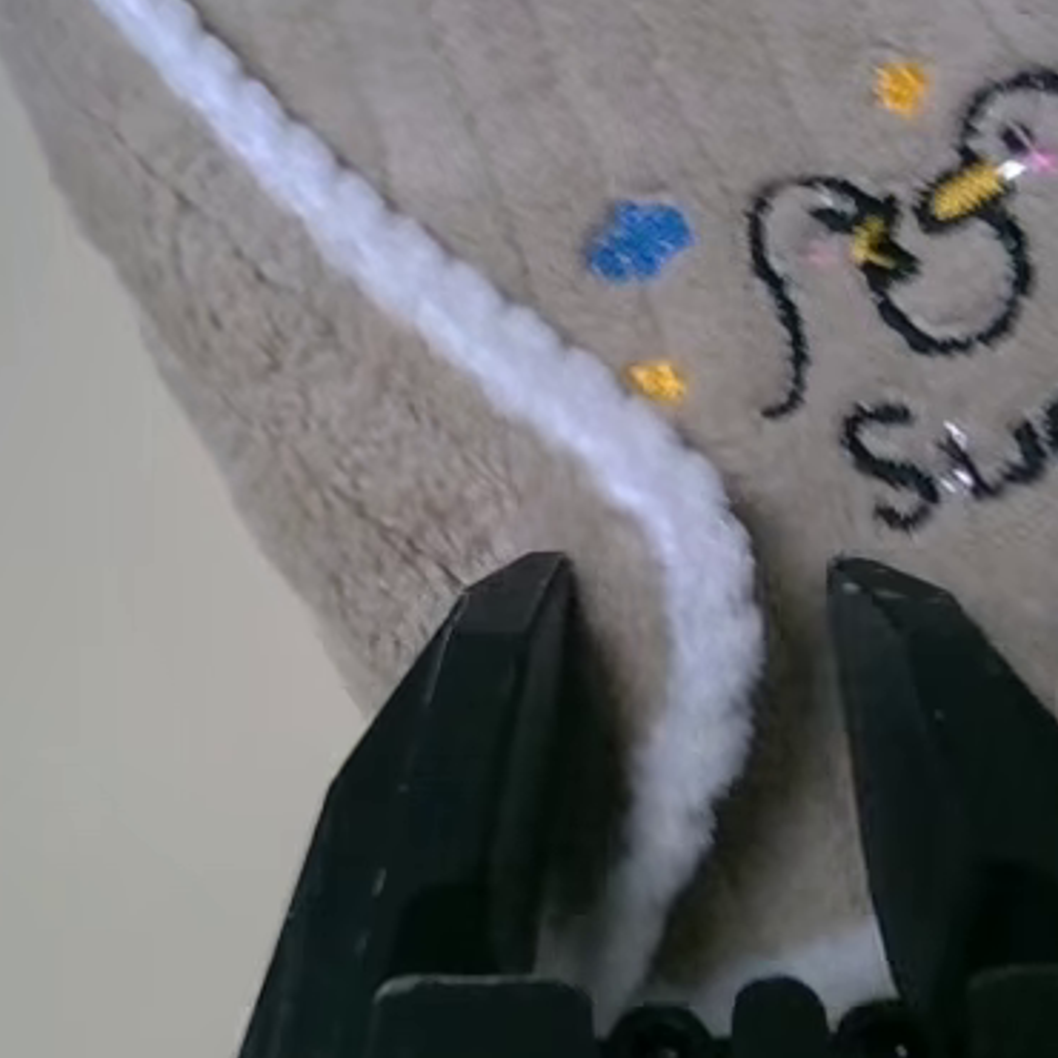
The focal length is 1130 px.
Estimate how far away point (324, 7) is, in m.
0.140
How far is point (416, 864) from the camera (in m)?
0.078
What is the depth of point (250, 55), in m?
0.140
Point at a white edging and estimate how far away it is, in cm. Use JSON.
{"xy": [544, 381], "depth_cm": 12.4}
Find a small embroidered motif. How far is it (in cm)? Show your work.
Pixel: (633, 247)
Edge pixels: (602, 275), (671, 206)
Span in pixels = √((671 - 602)² + (275 - 206)²) = 98 px
True span ≈ 1.1 cm
Depth = focal length × true span / span in pixels = 1130 × 1.1 / 98 = 12.7 cm
